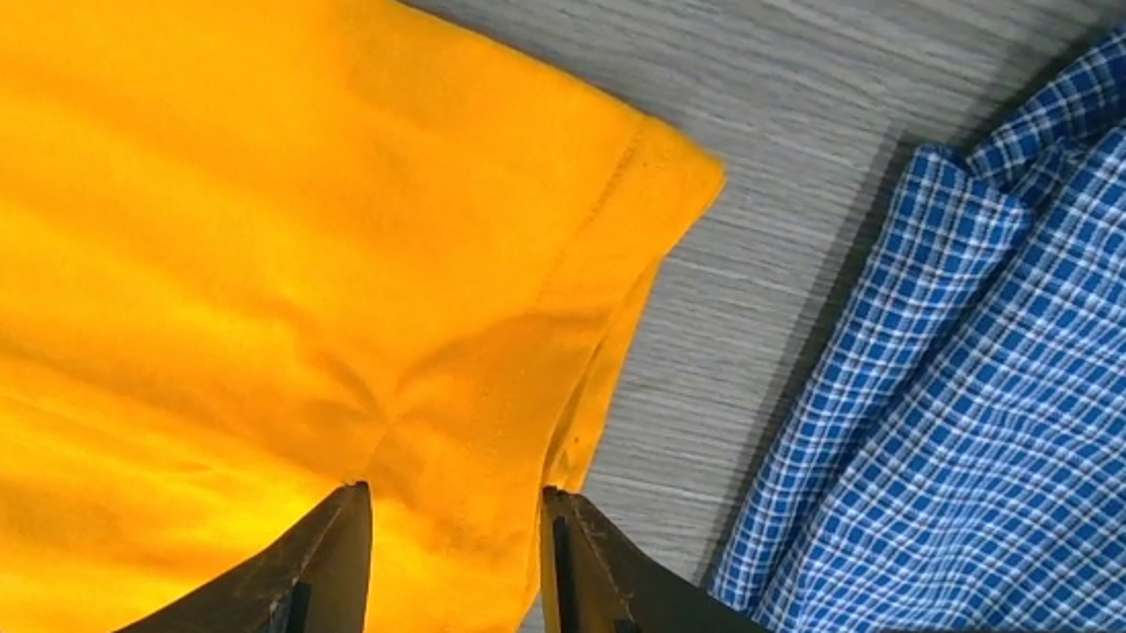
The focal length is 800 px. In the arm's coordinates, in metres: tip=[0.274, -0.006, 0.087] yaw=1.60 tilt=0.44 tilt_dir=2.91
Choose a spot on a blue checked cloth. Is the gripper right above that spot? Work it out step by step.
Blue checked cloth: pixel (942, 480)
Where the gripper would land: (430, 359)
Error right in the picture ~ 0.130 m
Error up in the picture ~ -0.024 m
Picture right, in the arm's axes = (cos(yaw), sin(yaw)) = (cos(1.60), sin(1.60)) = (-0.029, 1.000)
Picture up, in the arm's axes = (-sin(yaw), cos(yaw)) = (-1.000, -0.029)
Move = error right * picture right + error up * picture up = 0.130 * (-0.029, 1.000) + (-0.024) * (-1.000, -0.029) = (0.020, 0.131) m
Target = tip + move = (0.274, -0.006) + (0.020, 0.131) = (0.294, 0.125) m
Length of the move = sqrt(0.020**2 + 0.131**2) = 0.133 m
Lined up (within 0.02 m)? 0.133 >= 0.02, so no
